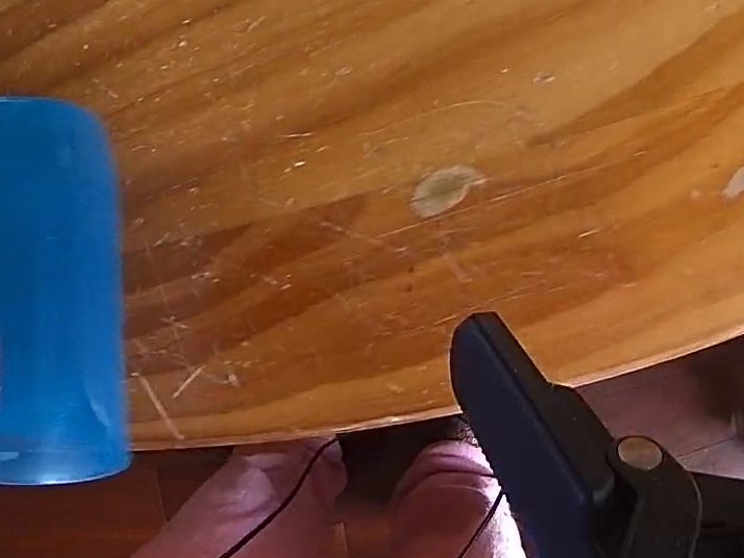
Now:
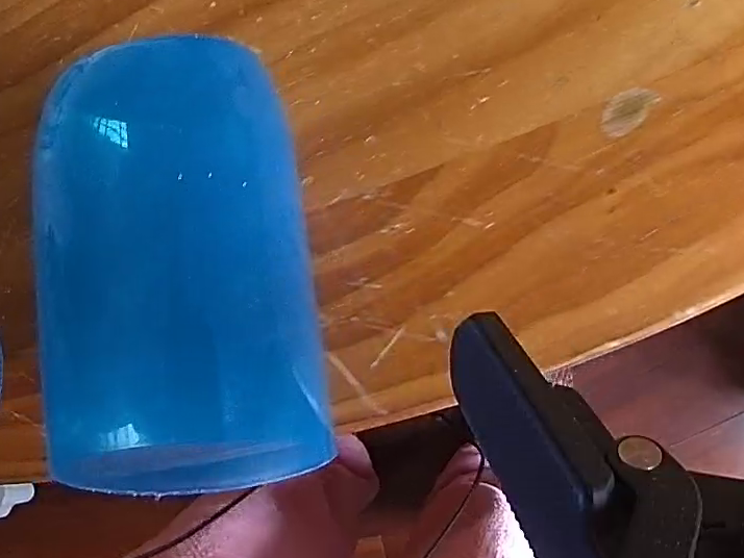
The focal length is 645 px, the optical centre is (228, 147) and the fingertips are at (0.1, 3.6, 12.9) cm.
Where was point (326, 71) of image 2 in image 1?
[167, 120]
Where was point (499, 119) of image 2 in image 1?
[311, 184]
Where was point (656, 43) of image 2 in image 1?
[490, 120]
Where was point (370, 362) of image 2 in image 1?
[172, 392]
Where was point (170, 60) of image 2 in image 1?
[10, 121]
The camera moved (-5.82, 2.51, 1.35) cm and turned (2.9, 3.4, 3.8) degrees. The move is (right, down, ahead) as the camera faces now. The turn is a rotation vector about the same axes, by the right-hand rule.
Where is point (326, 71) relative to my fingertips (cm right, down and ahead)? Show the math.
Same point in image 1: (167, 120)
Lens distortion: small
With the camera's turn undone = (167, 120) rotated by (-2.9, -3.4, -3.8) degrees = (128, 158)
Shift in x = 128 - 326 = -198 px
Pixels from centre = 128 - 228 = -100 px
Depth = (focal length * move right - pixels from centre * move ahead) / shift = (645 * (-5.82) - (-100) * 1.35) / (-198) = (-3753.9 - (-135)) / (-198) = -3618.9 / (-198) = 18.3 cm
Right of the camera = (x - centre x) * depth / focal length = (326 - 228) * 18.3 / 645 = 2.8 cm
Down from the camera = (y - centre y) * depth / focal length = (71 - 147) * 18.3 / 645 = -2.2 cm
Offset = (right, down, depth) - fingertips = (2.8, -2.2, 18.3) - (0.1, 3.6, 12.9) = (2.7, -5.8, 5.4) cm
Would closing now pinch that exact spot? no
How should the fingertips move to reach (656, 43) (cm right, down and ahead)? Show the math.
Same point in image 1: (490, 120)
Lens distortion: too large to triangulate
Depth ≈ 14.5 cm
Right of the camera ≈ 11.6 cm
Down from the camera ≈ -2.8 cm
Offset = (right, down, depth) - fingertips = (11.6, -2.8, 14.5) - (0.1, 3.6, 12.9) = (11.5, -6.4, 1.6) cm
Would closing now pinch that exact spot? no
